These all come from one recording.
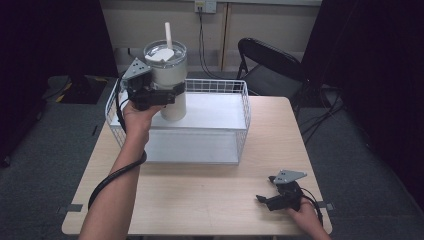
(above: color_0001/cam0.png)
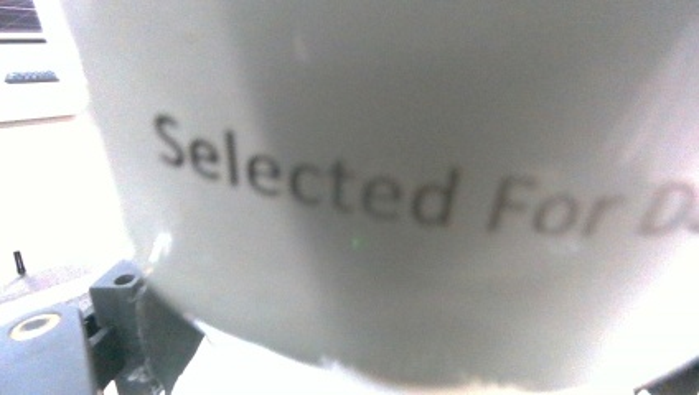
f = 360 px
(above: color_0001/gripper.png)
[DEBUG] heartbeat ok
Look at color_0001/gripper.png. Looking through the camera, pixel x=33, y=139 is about 102 centimeters away.
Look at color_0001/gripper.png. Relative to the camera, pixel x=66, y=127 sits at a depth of 106 centimeters.
